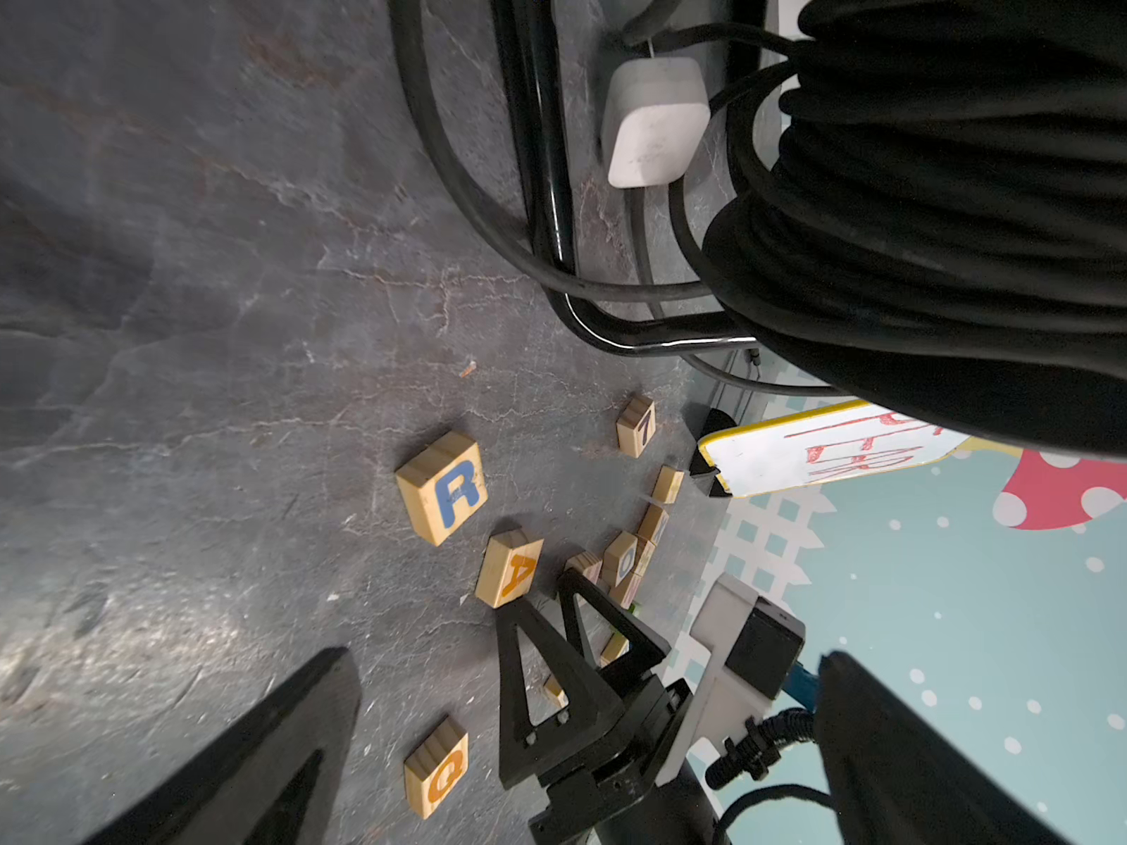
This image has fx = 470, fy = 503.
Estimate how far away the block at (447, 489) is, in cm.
18.6
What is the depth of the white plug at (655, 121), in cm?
18.2
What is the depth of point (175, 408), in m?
0.111
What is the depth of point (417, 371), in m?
0.167
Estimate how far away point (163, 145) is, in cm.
9.5
